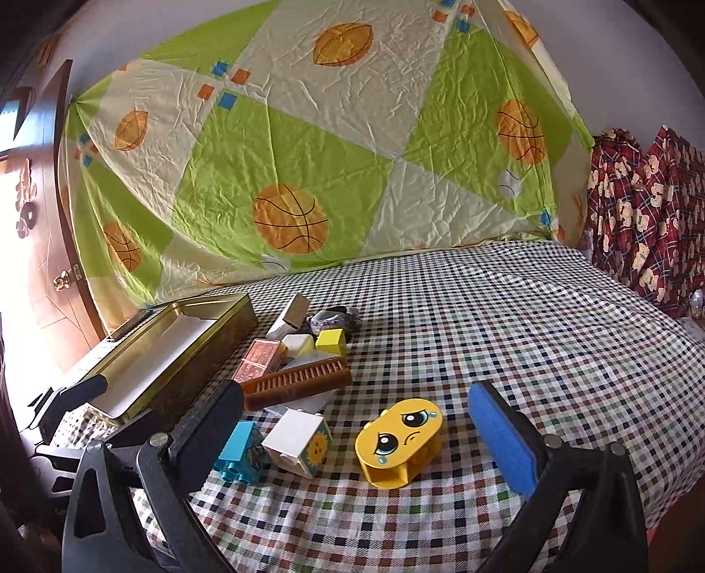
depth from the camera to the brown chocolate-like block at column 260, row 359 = 0.255 m
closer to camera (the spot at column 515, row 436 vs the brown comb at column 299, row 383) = The spot at column 515, row 436
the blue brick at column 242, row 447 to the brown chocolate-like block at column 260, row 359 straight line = 0.110 m
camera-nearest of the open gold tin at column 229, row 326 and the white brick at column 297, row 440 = The white brick
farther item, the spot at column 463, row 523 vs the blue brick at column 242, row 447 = The blue brick at column 242, row 447
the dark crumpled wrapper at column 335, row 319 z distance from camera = 0.307 m
